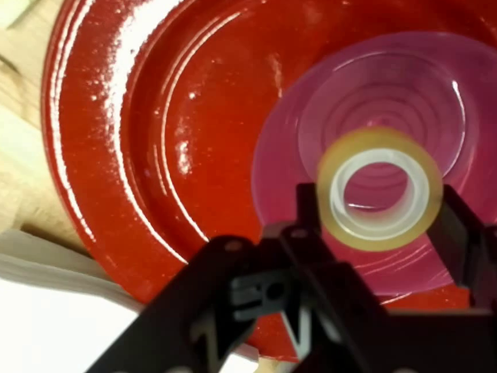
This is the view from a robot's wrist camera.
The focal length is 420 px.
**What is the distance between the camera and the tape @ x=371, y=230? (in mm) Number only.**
163

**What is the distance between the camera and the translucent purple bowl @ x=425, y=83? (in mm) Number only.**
189

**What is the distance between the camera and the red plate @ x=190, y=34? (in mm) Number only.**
185

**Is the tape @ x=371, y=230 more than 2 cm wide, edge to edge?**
yes

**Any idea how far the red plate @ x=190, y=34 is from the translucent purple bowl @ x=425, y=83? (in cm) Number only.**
10.6

